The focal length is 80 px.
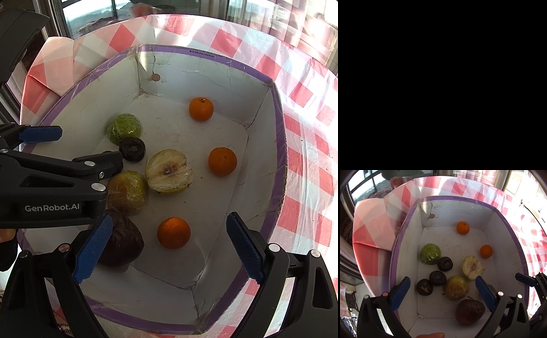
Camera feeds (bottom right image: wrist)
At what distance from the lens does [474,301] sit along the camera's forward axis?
133 mm

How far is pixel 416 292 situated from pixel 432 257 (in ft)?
0.329

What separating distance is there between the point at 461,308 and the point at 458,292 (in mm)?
39

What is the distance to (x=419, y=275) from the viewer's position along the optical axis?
0.660 ft

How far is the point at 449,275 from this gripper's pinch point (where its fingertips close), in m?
0.079

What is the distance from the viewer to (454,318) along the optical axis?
156mm

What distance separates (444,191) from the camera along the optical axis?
0.245 m

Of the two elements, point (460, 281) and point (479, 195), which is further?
point (479, 195)

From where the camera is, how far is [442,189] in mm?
237

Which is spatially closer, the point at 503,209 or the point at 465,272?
the point at 465,272

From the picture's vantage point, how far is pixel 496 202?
288 mm

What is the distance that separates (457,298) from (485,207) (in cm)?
27.0

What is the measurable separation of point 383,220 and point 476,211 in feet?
0.827

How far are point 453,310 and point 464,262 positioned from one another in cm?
12.8

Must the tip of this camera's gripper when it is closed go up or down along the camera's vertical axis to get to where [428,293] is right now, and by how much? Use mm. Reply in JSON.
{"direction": "down", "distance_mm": 54}

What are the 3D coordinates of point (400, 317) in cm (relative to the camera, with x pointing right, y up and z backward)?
(-6.6, -9.7, -8.3)

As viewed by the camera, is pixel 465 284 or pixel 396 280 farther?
pixel 465 284

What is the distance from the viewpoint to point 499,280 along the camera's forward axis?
0.619 ft

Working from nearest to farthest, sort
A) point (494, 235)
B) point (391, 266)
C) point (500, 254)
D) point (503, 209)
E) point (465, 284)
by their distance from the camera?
point (391, 266) < point (465, 284) < point (500, 254) < point (494, 235) < point (503, 209)

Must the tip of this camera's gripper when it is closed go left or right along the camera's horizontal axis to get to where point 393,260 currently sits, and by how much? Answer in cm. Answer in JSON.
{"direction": "left", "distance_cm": 7.1}

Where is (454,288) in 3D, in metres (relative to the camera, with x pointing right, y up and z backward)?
(0.026, -0.074, -0.164)

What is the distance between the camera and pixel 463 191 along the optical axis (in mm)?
252

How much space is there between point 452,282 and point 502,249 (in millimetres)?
173

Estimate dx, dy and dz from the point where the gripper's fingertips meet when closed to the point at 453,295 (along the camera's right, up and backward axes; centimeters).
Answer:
(2.2, -5.4, -3.1)

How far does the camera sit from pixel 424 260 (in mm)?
199

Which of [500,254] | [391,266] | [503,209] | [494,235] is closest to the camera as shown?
[391,266]

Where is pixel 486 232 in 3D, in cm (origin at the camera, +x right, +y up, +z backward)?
(16.4, 8.6, -26.5)
